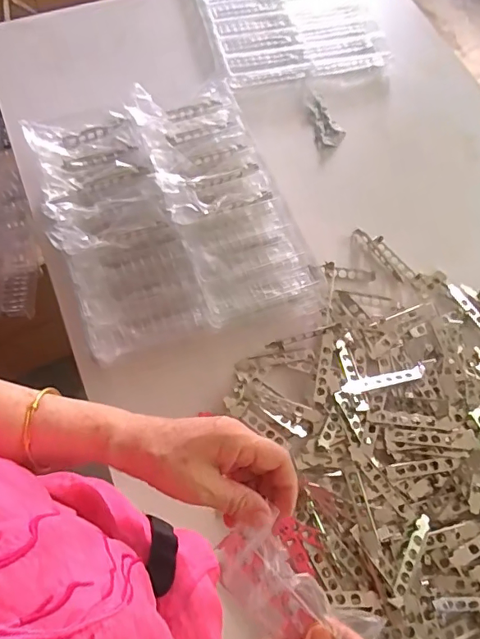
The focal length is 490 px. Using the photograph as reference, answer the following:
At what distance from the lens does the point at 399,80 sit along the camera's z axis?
3.217 feet

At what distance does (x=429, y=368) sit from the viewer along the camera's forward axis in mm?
736

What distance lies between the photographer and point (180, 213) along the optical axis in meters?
0.72

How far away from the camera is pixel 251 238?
744 millimetres

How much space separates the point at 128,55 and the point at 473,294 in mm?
822

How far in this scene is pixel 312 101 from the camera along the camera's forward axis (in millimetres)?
978

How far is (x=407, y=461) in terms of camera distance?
2.186 ft

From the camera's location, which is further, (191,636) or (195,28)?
(195,28)

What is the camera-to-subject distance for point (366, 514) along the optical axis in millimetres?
621

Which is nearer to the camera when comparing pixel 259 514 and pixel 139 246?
pixel 259 514

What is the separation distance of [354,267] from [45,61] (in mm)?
769

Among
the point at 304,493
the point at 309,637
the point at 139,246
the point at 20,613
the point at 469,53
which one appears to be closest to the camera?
the point at 20,613

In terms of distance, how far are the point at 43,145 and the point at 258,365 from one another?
47.8cm

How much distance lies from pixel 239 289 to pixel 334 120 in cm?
42.9

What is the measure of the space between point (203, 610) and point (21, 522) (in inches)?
9.72

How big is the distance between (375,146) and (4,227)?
0.76 metres

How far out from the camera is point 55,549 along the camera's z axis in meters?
0.21

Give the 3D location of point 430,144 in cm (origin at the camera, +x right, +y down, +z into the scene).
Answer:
(34.6, -31.6, 91.7)

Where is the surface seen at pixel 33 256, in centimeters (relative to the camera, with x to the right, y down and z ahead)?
(-45.9, -13.8, 107.5)

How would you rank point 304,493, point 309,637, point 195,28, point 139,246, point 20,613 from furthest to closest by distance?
point 195,28 > point 139,246 > point 304,493 > point 309,637 > point 20,613

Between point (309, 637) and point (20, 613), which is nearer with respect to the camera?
point (20, 613)

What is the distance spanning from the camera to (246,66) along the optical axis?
0.98 meters

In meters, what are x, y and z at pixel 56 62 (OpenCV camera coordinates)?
(-0.383, -0.531, 1.032)
